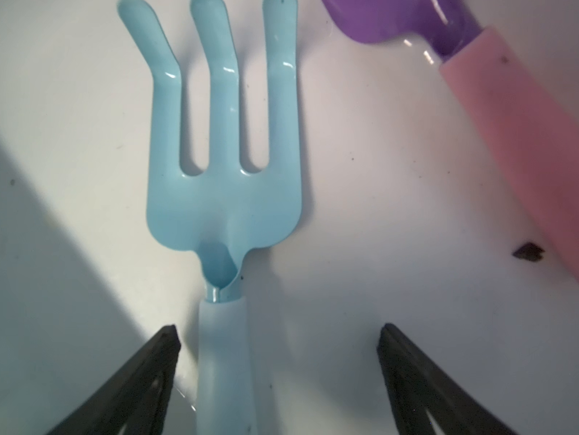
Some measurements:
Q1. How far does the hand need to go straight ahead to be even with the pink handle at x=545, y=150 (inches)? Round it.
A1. 1 inch.

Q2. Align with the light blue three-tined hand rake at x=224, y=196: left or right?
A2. Left.

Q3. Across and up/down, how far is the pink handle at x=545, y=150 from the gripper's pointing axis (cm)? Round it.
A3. In the gripper's frame, pointing the fingers straight at the pink handle at x=545, y=150 calls for a shift of 10 centimeters to the right and 7 centimeters up.

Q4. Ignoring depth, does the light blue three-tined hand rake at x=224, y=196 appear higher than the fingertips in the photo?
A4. Yes.

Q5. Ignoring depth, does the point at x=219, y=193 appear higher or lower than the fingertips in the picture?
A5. In the picture, the point at x=219, y=193 appears higher than the fingertips.

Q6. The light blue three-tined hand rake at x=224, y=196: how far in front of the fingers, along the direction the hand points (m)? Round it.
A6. 0.04 meters.

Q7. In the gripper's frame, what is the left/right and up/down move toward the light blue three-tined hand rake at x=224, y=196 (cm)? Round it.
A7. Go 2 centimeters to the left and 5 centimeters up.

